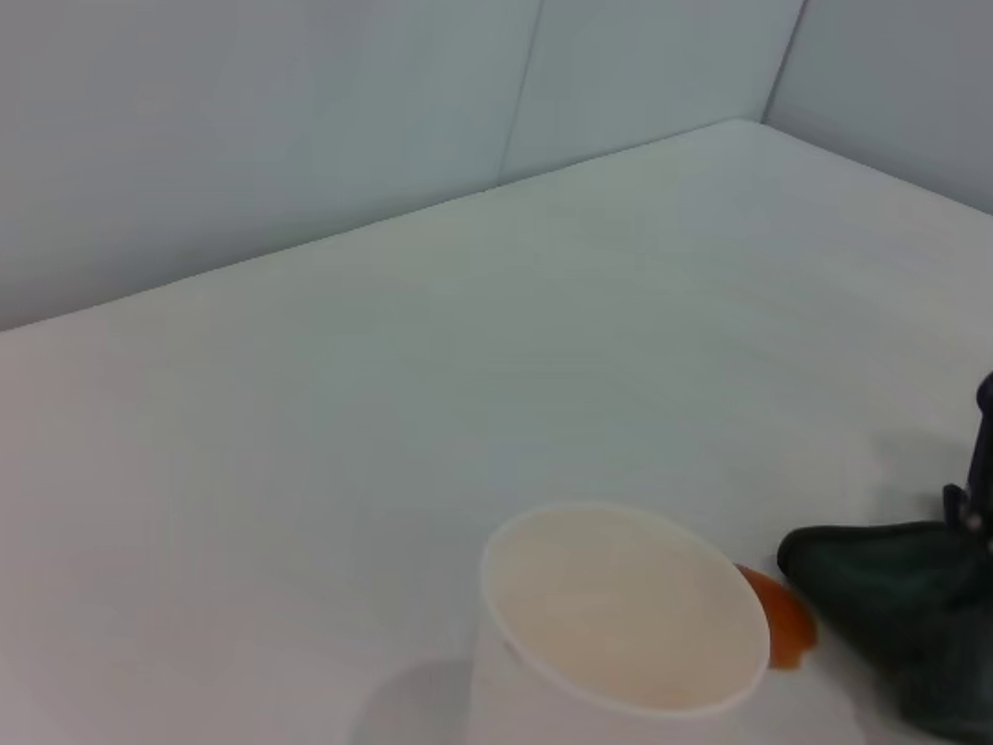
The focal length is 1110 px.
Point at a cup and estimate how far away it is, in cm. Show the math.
Position in the image: (624, 636)
Edges: (480, 624), (767, 624)
Size in pixels = 767 − 480 = 287 px
Actual size ≈ 7.4 cm
Distance = focal length × actual size ÷ size in pixels = 1110 × 7.4 ÷ 287 = 28.6 cm
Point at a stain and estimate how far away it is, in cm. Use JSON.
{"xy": [790, 621], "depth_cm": 40.8}
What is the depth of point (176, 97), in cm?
49.0
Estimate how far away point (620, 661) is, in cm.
31.1
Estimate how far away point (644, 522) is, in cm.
30.5
